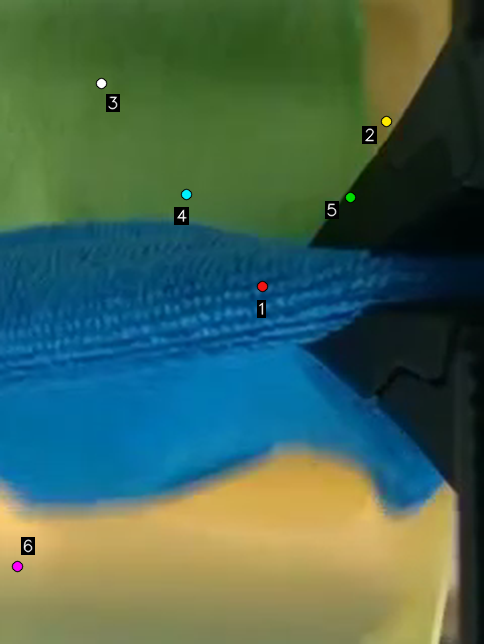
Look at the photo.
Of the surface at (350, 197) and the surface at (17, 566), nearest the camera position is the surface at (350, 197).
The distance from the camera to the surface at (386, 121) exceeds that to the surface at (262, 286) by 96 mm.
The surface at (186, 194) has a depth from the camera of 179 mm.
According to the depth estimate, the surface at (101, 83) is 179 mm from the camera.
